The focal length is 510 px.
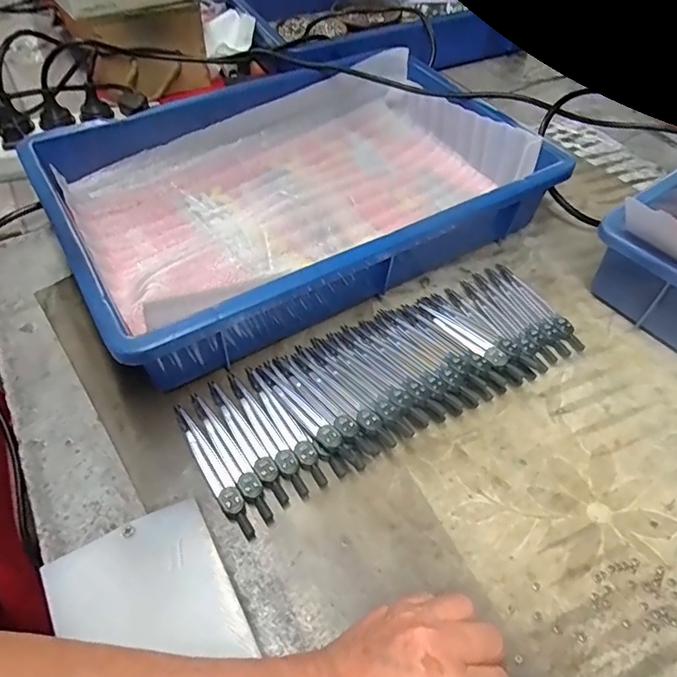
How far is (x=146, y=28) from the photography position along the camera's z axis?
22.29 inches

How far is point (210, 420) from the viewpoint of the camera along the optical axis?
14.62 inches

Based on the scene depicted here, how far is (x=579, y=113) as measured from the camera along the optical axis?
644 millimetres

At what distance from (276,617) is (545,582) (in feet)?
0.540

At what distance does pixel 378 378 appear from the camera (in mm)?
387

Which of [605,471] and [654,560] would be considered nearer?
[654,560]

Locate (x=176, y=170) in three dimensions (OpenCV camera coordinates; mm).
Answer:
(-162, -168, 510)

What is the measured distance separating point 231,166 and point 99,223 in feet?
0.492

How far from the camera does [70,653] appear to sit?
22.7 cm

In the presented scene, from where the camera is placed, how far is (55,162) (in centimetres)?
44.2

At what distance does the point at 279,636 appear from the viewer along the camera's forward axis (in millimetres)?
290

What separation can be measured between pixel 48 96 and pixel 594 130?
61.1cm

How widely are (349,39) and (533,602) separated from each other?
0.615 meters

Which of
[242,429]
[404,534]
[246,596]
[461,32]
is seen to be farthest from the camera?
[461,32]

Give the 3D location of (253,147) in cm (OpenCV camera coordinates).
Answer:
(-9.2, -20.5, 54.9)

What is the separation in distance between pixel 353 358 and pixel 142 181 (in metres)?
0.276

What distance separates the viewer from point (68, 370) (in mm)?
392

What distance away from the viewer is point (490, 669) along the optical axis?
243mm

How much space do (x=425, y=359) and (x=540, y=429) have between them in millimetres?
99

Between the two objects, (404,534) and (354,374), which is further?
(354,374)

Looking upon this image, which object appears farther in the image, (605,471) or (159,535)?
(605,471)

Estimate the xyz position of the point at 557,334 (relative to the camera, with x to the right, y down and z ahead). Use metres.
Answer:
(0.184, -0.003, 0.428)

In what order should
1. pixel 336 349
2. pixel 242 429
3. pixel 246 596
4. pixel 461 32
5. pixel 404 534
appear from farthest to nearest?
pixel 461 32 > pixel 336 349 > pixel 242 429 > pixel 404 534 > pixel 246 596
